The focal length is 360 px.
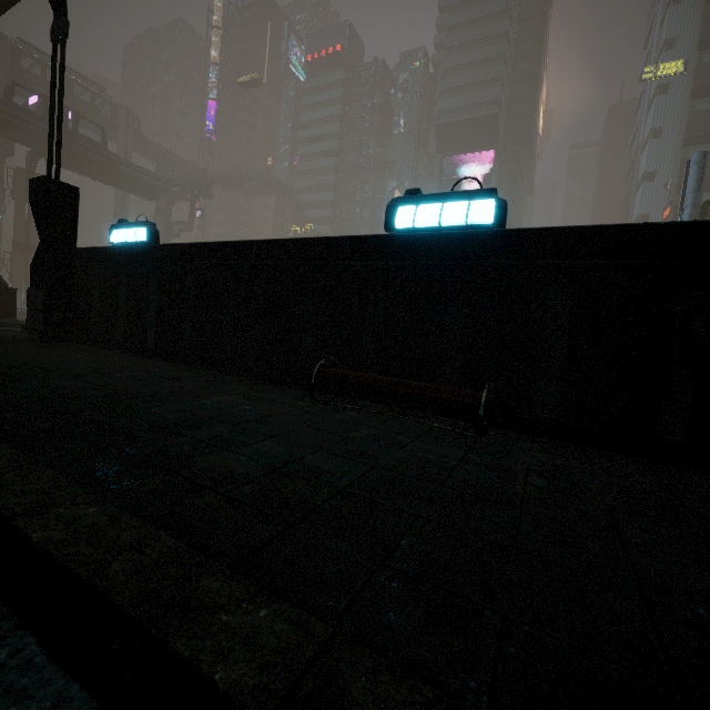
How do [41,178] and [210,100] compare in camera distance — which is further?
[210,100]

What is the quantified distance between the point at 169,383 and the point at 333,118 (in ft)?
243

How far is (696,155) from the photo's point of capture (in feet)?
78.7

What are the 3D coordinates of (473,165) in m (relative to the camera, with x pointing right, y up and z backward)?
(22.32, 35.73, -67.06)

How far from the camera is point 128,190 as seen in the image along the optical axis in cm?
4516

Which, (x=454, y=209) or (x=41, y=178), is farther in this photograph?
(x=41, y=178)

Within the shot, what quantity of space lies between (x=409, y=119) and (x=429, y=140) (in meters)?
4.94

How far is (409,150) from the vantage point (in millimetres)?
60469

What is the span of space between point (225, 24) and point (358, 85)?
3675 cm

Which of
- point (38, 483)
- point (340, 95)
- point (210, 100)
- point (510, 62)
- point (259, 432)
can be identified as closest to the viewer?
point (38, 483)

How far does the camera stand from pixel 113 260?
6840 mm

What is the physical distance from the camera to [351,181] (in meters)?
63.6

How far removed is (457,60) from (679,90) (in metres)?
30.8

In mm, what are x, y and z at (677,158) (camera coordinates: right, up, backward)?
(43320, 26469, -47719)

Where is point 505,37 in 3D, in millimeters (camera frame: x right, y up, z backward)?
(20841, 44066, -49219)

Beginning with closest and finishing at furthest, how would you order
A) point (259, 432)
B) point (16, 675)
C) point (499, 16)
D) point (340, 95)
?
point (16, 675) → point (259, 432) → point (499, 16) → point (340, 95)

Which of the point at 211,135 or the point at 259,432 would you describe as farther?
the point at 211,135

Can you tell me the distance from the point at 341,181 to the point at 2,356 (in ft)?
220

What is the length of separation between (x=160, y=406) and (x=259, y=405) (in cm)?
86

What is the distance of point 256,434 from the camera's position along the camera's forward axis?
262 centimetres

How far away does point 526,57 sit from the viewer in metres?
53.2

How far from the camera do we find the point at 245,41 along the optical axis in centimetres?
7625

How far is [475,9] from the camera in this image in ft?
167
